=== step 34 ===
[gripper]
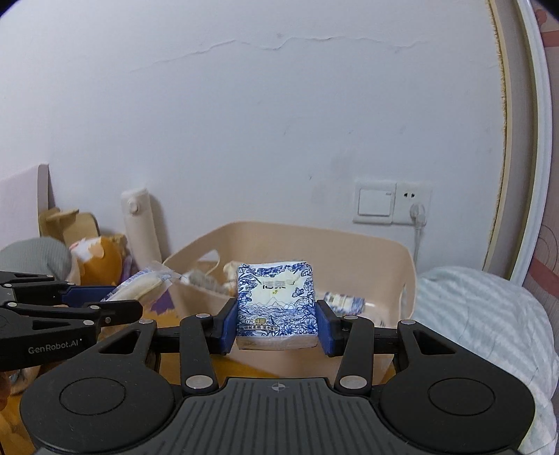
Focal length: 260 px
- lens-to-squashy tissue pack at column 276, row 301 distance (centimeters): 14.0
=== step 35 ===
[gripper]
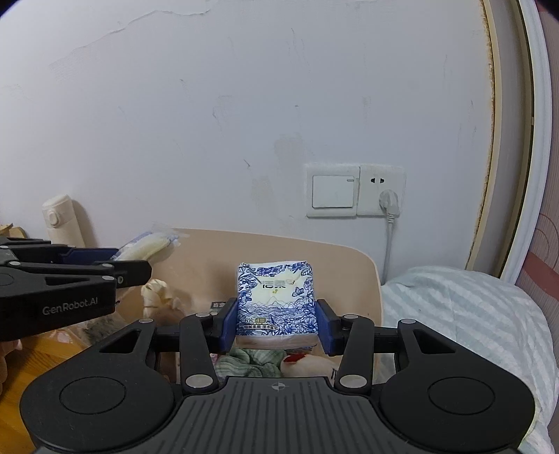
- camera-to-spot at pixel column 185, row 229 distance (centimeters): 32.1
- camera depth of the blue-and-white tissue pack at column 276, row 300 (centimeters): 14.0
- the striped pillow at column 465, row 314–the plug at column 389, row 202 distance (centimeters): 21.3
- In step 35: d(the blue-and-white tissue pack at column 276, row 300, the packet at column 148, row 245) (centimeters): 11.6
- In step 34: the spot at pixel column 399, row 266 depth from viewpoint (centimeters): 33.9
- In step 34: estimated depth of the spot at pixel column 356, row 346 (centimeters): 7.7
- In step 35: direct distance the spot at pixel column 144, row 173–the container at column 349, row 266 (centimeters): 34.1
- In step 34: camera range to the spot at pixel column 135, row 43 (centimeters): 36.5
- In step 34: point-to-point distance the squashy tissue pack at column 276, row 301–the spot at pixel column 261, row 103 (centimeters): 41.2
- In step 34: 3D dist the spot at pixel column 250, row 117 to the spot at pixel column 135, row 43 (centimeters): 32.8
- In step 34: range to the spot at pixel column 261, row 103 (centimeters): 43.0
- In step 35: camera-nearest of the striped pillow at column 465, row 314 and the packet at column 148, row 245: packet
